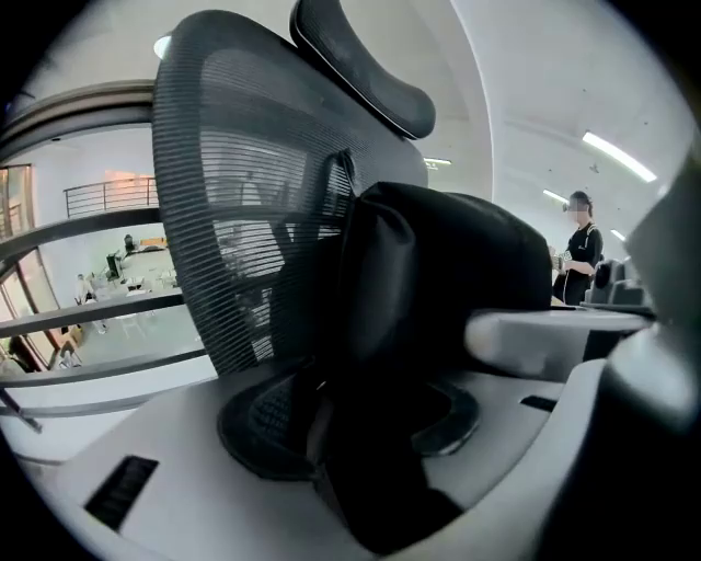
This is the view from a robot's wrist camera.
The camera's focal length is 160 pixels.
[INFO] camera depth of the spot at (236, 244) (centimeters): 11.6
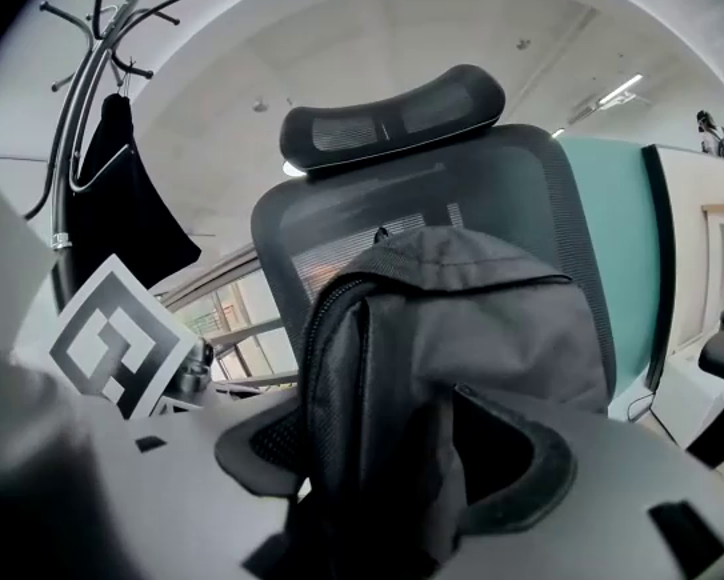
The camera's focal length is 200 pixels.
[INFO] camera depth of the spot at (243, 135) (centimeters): 222.0
